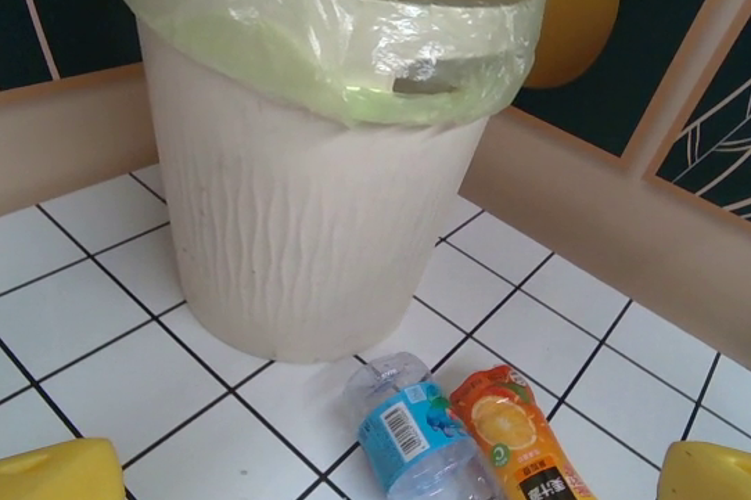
gripper advance to level with the bin at column 327, row 83 (centimeters): 20.6
the bin at column 327, row 83 sideways distance from gripper (centimeters; count right as positive): -2.9
Wrist-cam up/down from the gripper's centerline toward the bin at column 327, row 83: up
